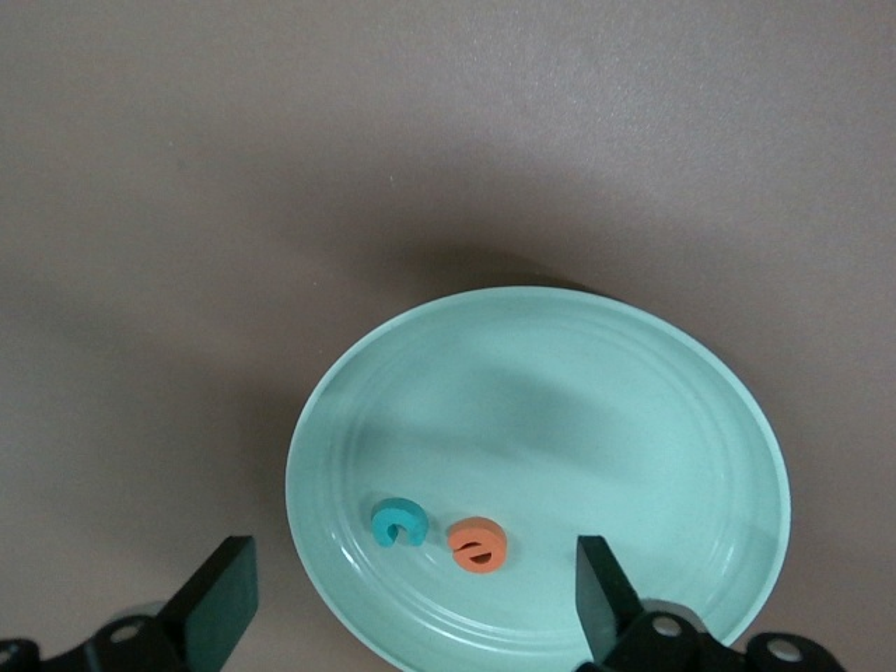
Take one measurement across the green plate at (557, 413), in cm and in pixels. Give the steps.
Physical span ~ 19.1 cm
Edges: (287, 479), (786, 479)
Span in the image = 786 - 287 = 499 px
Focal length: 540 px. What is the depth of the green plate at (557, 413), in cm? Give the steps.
Depth = focal length * physical span / span in the image = 540 * 19.1 / 499 = 20.7 cm
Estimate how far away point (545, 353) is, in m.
0.214
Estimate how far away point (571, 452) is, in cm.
22.8
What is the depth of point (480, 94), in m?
0.192
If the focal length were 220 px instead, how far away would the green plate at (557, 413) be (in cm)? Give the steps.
Depth = focal length * physical span / span in the image = 220 * 19.1 / 499 = 8.4 cm
